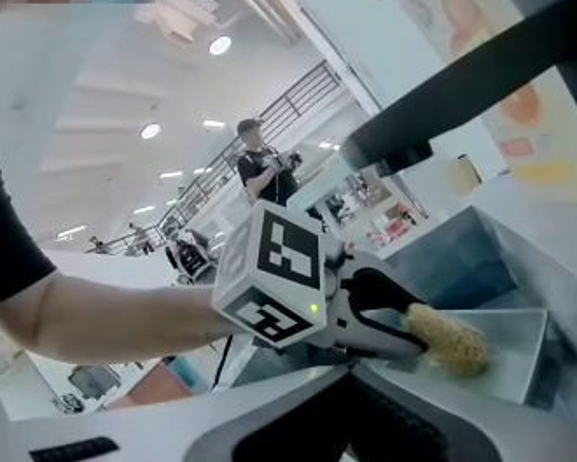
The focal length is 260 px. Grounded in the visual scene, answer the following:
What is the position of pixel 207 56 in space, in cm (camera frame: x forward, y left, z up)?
(559.5, 201.8, 394.2)

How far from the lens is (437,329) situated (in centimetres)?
21.1

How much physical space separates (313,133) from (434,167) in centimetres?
594.1

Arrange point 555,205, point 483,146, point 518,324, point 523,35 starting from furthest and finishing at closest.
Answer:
1. point 483,146
2. point 518,324
3. point 555,205
4. point 523,35

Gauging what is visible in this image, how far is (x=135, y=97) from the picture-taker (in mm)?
5523

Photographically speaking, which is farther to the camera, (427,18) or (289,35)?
(289,35)

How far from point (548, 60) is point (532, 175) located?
0.460 feet

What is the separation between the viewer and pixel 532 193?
0.518 ft

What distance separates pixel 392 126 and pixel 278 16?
7.176 meters

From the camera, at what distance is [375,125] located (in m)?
0.077

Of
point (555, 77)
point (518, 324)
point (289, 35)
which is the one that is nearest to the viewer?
point (555, 77)

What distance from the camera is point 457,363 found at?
0.207m

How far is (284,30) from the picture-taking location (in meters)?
5.563

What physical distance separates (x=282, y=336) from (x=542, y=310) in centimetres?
23.8

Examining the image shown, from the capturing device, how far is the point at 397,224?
85.6 cm

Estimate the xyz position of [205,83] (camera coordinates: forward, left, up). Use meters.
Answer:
(6.043, 2.111, 3.508)

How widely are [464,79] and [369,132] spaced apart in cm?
3.5

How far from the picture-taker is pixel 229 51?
223.29 inches

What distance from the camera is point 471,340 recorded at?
0.668 ft

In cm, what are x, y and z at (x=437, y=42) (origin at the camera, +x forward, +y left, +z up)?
(16.1, -10.9, 15.3)

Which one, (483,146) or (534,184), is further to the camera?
(483,146)

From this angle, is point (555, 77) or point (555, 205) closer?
point (555, 77)

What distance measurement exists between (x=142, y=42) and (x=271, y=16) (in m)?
2.814
